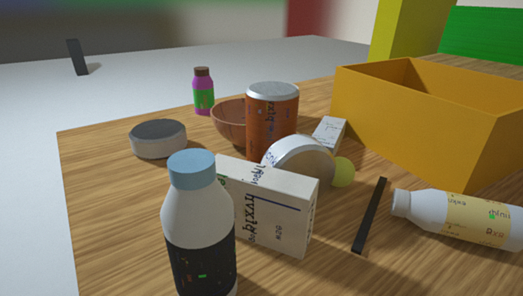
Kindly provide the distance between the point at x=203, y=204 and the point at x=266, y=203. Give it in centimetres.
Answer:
8.7
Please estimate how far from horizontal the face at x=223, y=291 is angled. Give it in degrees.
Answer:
90
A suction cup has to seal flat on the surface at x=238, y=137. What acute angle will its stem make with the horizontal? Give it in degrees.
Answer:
25
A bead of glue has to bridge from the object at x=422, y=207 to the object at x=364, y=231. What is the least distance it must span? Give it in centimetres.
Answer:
1.3
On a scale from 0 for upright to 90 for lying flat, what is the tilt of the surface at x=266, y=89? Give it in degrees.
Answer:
90
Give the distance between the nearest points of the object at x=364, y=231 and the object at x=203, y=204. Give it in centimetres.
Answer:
11.5
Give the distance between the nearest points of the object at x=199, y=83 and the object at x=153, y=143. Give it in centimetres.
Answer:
9.9
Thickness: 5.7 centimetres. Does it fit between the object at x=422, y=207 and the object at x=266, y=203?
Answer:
Yes.
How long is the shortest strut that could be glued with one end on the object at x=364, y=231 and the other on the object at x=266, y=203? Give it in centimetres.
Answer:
4.0
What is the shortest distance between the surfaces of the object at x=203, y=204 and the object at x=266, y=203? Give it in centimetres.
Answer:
3.5
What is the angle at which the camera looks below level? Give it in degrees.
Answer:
30
